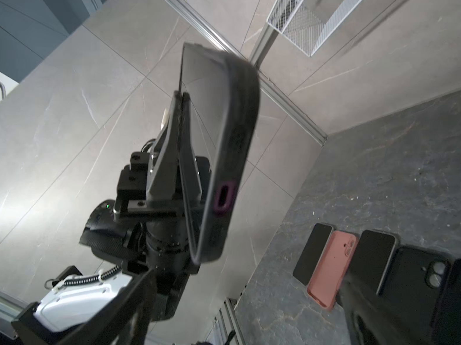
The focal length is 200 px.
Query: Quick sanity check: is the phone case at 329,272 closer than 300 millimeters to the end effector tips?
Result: No.
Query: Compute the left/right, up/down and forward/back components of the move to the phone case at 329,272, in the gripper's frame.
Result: Right: 178 millimeters / down: 287 millimeters / forward: 220 millimeters.
